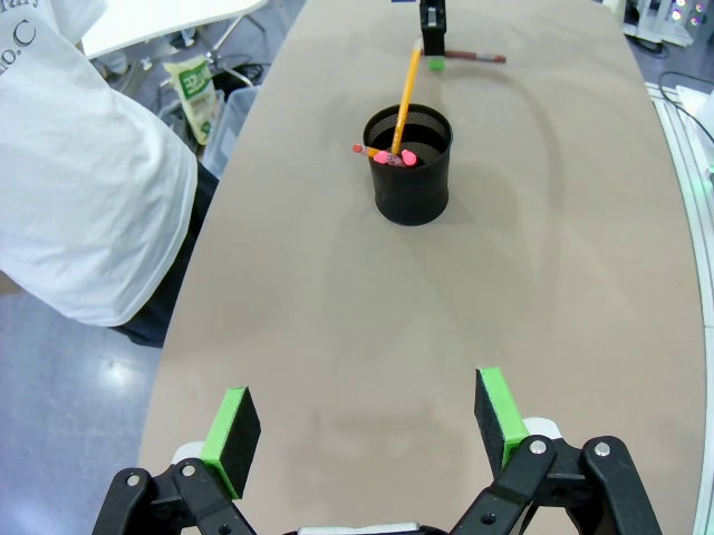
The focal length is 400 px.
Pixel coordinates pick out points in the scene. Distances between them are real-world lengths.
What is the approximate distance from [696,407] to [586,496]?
371 millimetres

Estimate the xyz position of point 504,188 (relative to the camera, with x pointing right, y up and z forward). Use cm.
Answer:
(16.4, 10.1, 43.0)

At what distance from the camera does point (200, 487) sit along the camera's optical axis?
0.294ft

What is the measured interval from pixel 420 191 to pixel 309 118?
232 millimetres

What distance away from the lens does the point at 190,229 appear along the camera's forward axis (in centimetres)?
64.4

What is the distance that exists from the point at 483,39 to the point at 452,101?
6.52 inches

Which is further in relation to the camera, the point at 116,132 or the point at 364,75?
the point at 364,75

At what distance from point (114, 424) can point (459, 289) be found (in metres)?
1.581

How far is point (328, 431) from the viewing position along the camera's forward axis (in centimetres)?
36.1

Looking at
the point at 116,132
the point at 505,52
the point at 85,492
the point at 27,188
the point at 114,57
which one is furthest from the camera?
the point at 114,57

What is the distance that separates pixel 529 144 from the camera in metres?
0.450

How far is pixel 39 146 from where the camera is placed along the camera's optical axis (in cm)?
35.6

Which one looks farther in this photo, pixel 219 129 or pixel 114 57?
pixel 114 57

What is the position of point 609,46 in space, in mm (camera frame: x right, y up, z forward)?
(420, 390, 508)

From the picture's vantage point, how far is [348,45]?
0.573 meters

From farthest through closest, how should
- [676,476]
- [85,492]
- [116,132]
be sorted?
[85,492] > [116,132] > [676,476]

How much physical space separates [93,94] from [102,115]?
0.035 meters

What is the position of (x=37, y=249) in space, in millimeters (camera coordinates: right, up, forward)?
(-422, 38, 411)

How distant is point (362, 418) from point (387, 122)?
11.20 inches

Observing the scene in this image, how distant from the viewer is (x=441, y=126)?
362mm

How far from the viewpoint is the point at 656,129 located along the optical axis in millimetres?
434

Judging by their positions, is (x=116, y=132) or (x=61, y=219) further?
(x=116, y=132)

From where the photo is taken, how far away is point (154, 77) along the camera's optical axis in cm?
221.2
